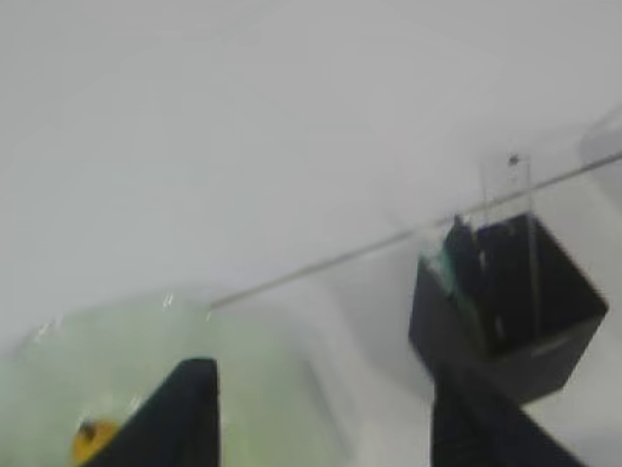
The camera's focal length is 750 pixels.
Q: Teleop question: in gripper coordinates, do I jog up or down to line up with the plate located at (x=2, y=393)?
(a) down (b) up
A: a
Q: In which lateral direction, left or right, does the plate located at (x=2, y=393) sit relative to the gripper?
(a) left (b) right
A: a
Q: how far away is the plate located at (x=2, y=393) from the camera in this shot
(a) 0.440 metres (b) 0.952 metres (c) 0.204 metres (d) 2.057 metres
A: a
